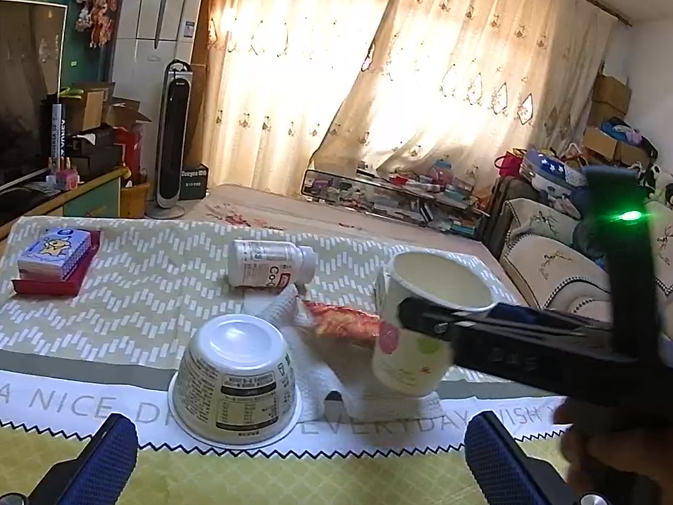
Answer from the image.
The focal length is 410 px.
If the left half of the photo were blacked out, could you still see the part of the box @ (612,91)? Yes
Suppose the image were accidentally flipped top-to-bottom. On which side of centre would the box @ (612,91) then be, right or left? Right
